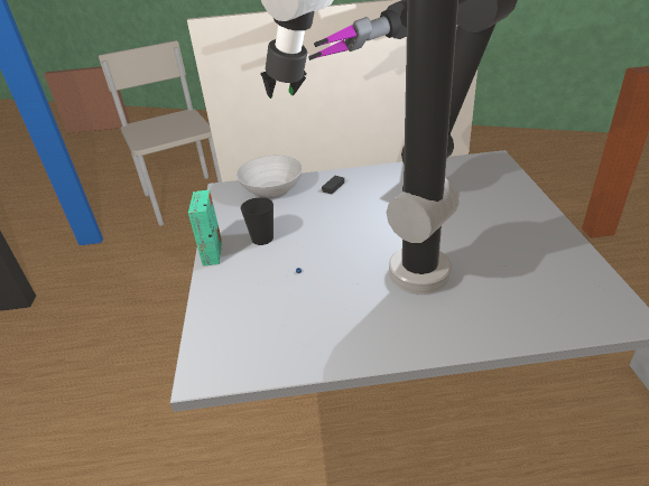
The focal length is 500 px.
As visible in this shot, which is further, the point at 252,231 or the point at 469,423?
the point at 469,423

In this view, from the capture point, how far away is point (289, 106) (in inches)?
70.32

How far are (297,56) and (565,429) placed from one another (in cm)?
144.7

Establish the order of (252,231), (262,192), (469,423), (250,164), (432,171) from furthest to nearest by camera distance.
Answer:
(469,423) → (250,164) → (262,192) → (252,231) → (432,171)

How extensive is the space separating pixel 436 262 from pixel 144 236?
80.67 inches

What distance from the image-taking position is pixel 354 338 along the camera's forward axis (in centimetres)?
100.4

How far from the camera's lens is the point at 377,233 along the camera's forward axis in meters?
1.286

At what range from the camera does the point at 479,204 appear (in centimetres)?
136.0

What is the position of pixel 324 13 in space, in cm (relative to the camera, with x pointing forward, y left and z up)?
(161.4, 0.0, 74.5)

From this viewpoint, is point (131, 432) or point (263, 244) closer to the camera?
point (263, 244)

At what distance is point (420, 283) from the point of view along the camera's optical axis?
1073 mm

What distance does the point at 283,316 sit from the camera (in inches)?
42.08

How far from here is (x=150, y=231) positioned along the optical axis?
9.089ft

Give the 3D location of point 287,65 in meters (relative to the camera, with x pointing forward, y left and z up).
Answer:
(1.043, 0.078, 0.372)

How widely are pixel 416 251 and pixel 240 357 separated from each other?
42.1 cm

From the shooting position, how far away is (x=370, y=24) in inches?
53.35

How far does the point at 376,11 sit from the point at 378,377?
48.27 inches
